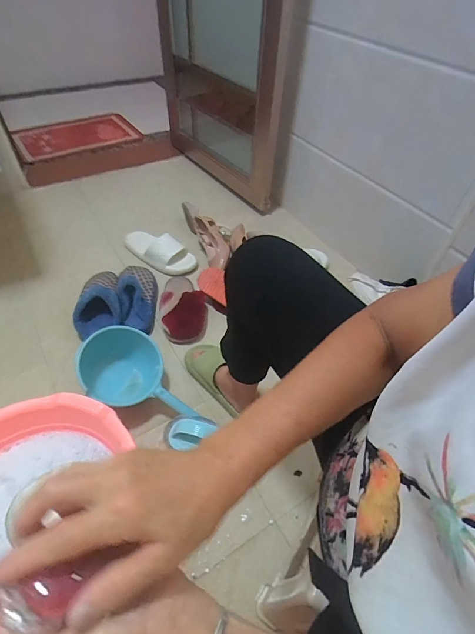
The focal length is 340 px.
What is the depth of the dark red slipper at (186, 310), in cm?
97.2
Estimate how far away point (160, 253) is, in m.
1.087
